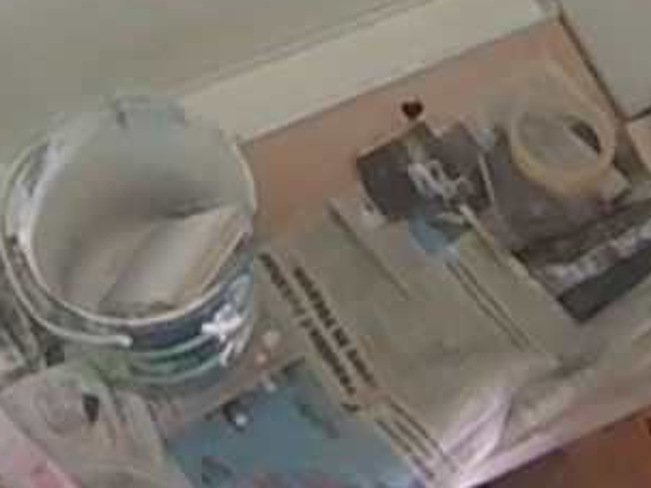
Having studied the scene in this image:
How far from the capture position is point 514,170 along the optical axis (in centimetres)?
108.4

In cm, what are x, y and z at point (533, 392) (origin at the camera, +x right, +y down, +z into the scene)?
(17.6, 12.5, 101.4)

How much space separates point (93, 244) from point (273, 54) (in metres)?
0.276

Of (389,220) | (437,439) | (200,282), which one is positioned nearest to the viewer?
(200,282)

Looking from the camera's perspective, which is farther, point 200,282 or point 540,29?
point 540,29

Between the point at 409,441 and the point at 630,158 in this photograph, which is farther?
the point at 630,158

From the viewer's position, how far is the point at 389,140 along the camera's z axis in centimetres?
111.1

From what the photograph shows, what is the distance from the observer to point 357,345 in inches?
42.15

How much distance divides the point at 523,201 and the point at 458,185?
0.060 m

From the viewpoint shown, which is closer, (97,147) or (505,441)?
(97,147)

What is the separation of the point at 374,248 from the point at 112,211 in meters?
0.236

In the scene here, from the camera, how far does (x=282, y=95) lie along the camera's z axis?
3.837ft

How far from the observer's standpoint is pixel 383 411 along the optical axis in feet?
3.224

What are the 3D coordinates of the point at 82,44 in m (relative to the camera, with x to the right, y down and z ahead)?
(-0.212, -0.175, 1.042)

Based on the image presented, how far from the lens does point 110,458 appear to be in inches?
39.38

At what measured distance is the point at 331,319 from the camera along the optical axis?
1036 mm

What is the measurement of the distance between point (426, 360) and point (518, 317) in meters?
0.092

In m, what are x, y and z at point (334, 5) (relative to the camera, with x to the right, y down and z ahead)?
(0.008, -0.223, 1.114)

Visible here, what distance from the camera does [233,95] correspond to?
3.794ft

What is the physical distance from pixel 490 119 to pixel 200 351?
0.371m

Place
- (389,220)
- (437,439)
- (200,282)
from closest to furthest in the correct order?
1. (200,282)
2. (437,439)
3. (389,220)

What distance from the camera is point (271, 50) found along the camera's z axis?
44.61 inches

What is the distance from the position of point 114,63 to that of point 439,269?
1.128 feet
